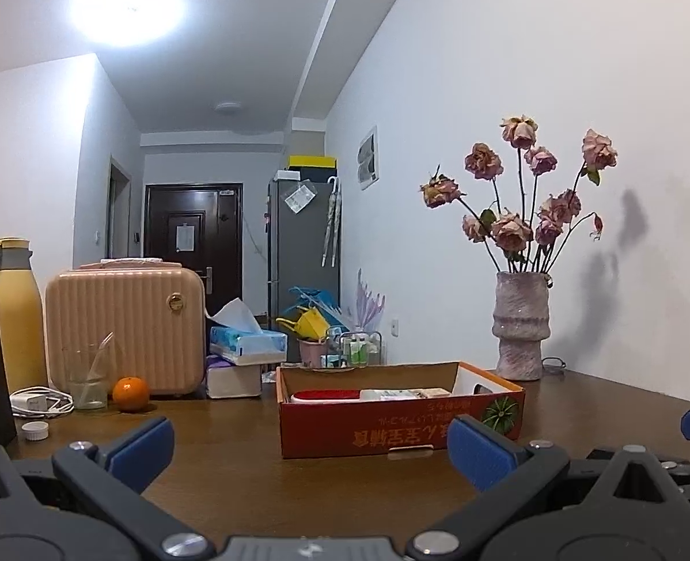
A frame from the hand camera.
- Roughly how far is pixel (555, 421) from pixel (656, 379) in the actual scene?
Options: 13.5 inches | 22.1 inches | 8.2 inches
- 13.5 inches
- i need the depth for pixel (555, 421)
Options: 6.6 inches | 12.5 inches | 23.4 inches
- 23.4 inches
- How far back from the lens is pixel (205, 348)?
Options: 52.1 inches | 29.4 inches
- 29.4 inches
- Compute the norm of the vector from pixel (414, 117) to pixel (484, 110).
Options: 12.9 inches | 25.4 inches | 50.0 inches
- 25.4 inches
